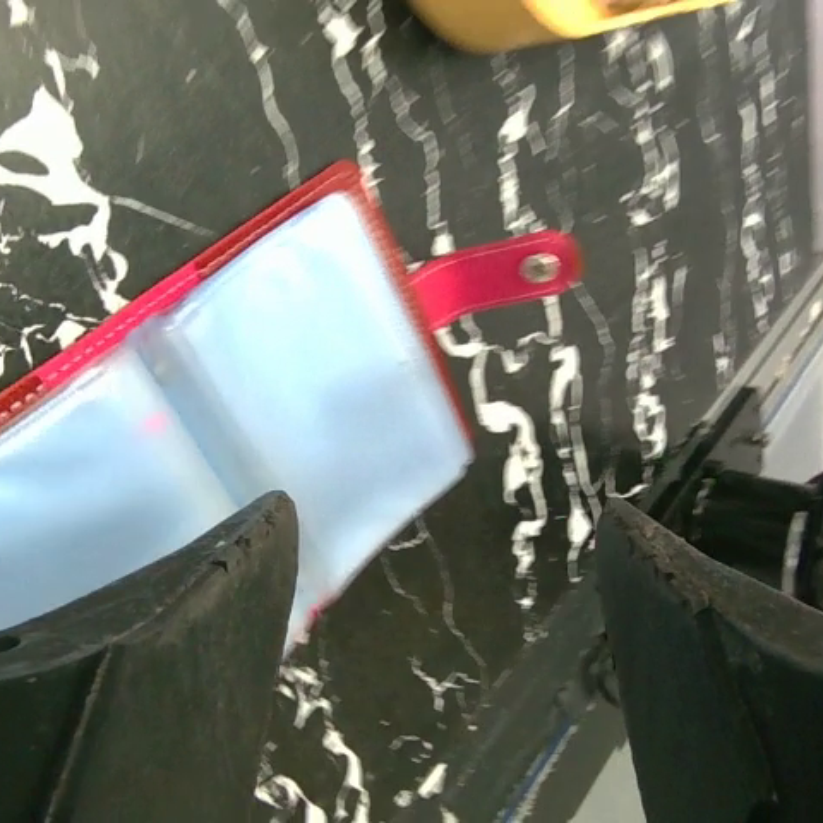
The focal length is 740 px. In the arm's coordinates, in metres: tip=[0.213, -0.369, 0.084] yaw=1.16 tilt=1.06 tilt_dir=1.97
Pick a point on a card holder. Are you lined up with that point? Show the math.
Card holder: pixel (258, 384)
Where the gripper would land, going straight down: (258, 458)
Error right in the picture ≈ 0.001 m
Error up in the picture ≈ 0.019 m
Picture right, in the arm's axes = (cos(yaw), sin(yaw)) = (cos(1.16), sin(1.16)) = (0.399, 0.917)
Picture up, in the arm's axes = (-sin(yaw), cos(yaw)) = (-0.917, 0.399)
Move = error right · picture right + error up · picture up = 0.001 · (0.399, 0.917) + 0.019 · (-0.917, 0.399) = (-0.017, 0.008) m
Target = tip + move = (0.213, -0.369) + (-0.017, 0.008) = (0.196, -0.361) m
Distance to move = √((-0.017)² + 0.008²) = 0.019 m
Lined up (within 0.02 m)? 0.019 < 0.02, so yes
